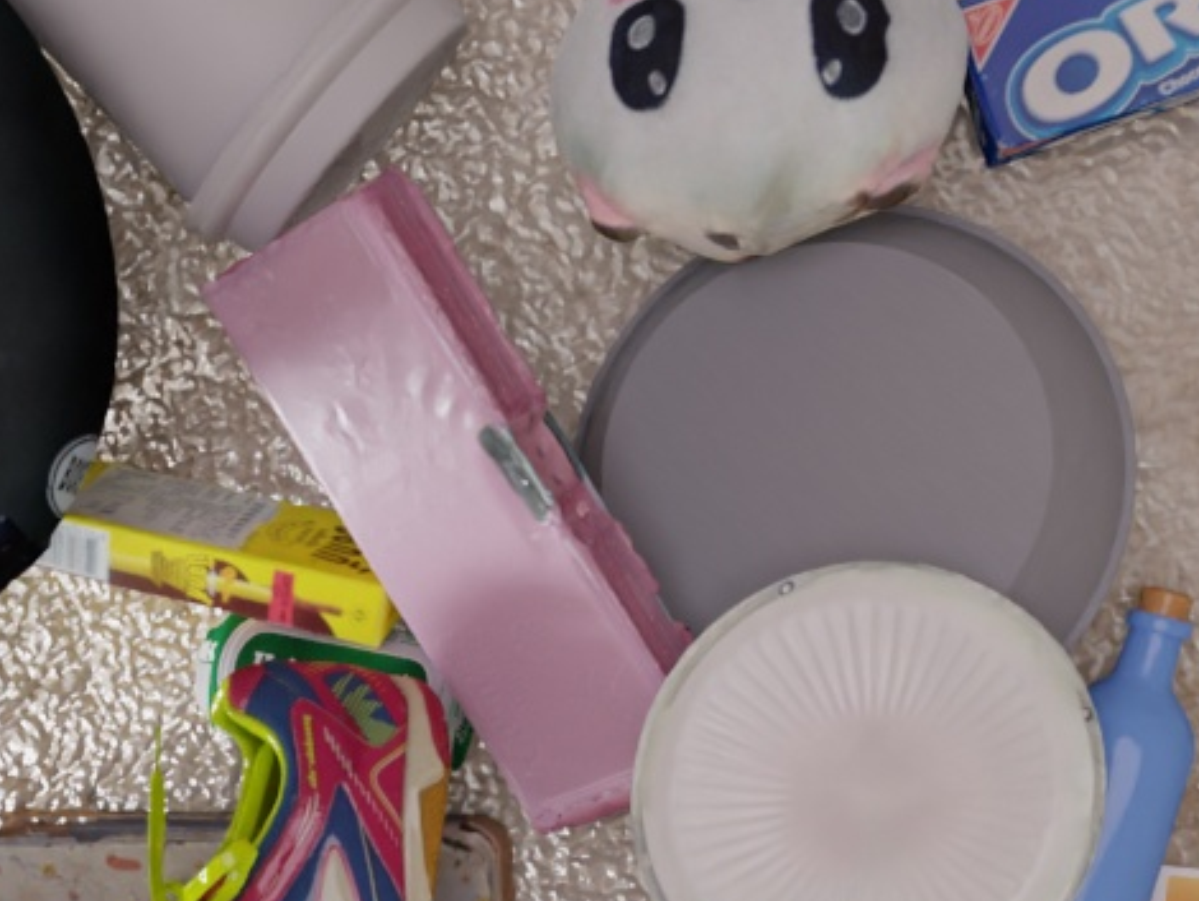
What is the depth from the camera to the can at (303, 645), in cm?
87.4
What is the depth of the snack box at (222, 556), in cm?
87.7
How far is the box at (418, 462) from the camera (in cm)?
80.3
